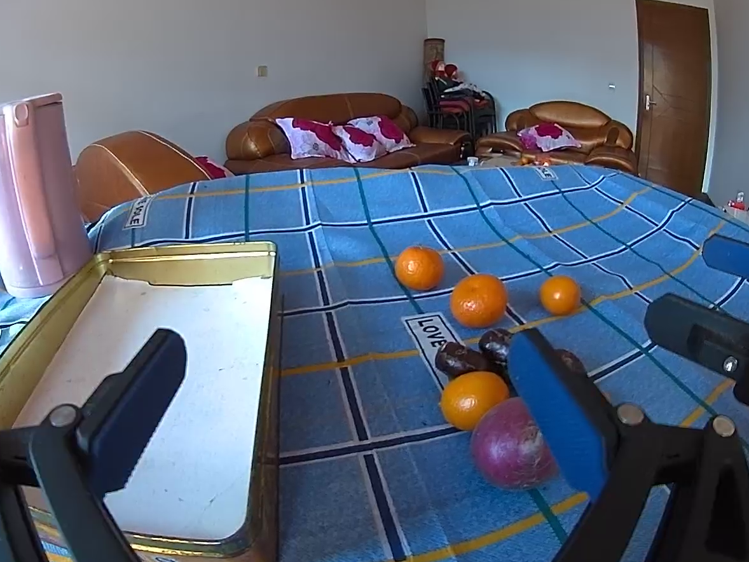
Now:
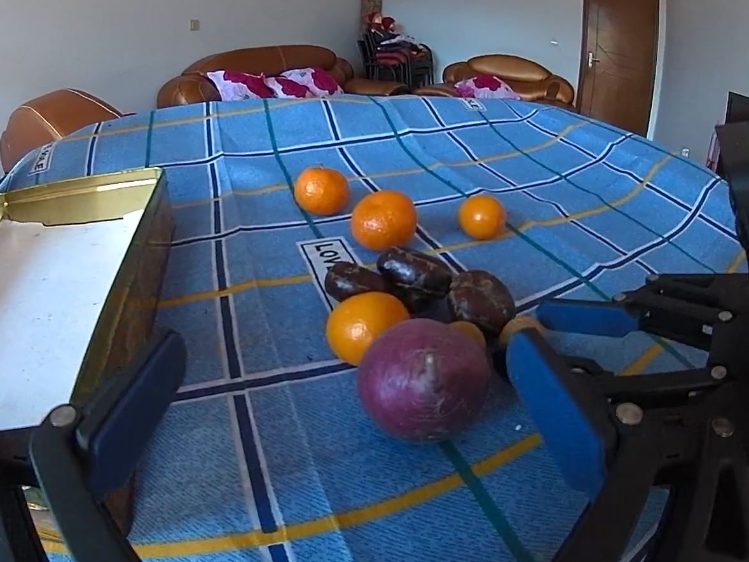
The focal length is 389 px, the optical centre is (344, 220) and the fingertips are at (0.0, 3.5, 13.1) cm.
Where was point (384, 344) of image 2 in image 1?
[497, 418]
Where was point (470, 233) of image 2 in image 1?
[549, 310]
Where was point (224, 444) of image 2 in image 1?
[358, 495]
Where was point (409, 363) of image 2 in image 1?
[517, 433]
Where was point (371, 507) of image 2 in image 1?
[477, 539]
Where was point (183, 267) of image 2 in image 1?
[299, 338]
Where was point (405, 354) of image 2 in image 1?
[514, 426]
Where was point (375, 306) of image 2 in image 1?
[482, 383]
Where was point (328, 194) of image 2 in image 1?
[427, 272]
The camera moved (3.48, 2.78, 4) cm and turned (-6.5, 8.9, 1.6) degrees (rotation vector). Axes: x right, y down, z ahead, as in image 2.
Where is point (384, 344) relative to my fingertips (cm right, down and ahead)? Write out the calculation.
Same point in image 1: (497, 418)
Lens distortion: too large to triangulate
Depth by eye ≈ 13.8 cm
Right of the camera ≈ 1.5 cm
Down from the camera ≈ 4.6 cm
From the fingertips = (right, down, depth) - fingertips = (1.5, 4.6, 13.8) - (0.0, 3.5, 13.1) = (1.5, 1.1, 0.7) cm
Between the fingers? maybe
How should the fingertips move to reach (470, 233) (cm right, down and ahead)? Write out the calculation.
Same point in image 1: (549, 310)
Lens distortion: too large to triangulate
Depth by eye ≈ 29.0 cm
Right of the camera ≈ 9.7 cm
Down from the camera ≈ 1.0 cm
From the fingertips = (right, down, depth) - fingertips = (9.7, 1.0, 29.0) - (0.0, 3.5, 13.1) = (9.7, -2.5, 15.9) cm
Between the fingers? no
